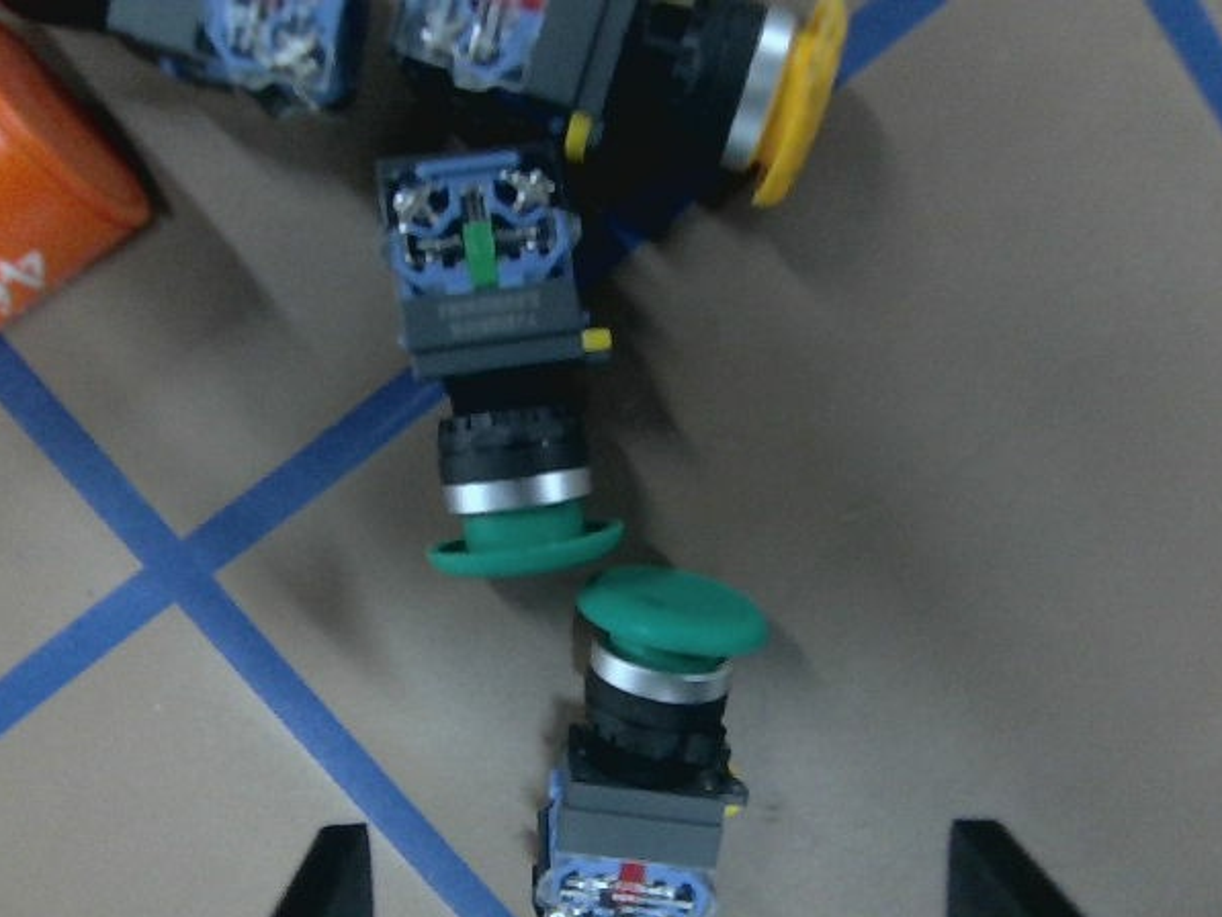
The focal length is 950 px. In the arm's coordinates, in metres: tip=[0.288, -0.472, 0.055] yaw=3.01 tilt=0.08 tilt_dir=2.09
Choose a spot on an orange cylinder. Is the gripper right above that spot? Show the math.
Orange cylinder: pixel (33, 195)
Where the gripper would land: (646, 763)
Offset right in the image ≈ -0.102 m
Offset up in the image ≈ 0.108 m
Image right, in the arm's axes = (cos(yaw), sin(yaw)) = (cos(3.01), sin(3.01)) = (-0.991, 0.131)
Image up, in the arm's axes = (-sin(yaw), cos(yaw)) = (-0.131, -0.991)
Move = offset right * image right + offset up * image up = -0.102 * (-0.991, 0.131) + 0.108 * (-0.131, -0.991) = (0.087, -0.120) m
New position = tip + move = (0.288, -0.472) + (0.087, -0.120) = (0.375, -0.592) m
Distance to move = sqrt(0.087^2 + (-0.120)^2) = 0.148 m
Lined up (within 0.02 m)? 0.148 >= 0.02, so no
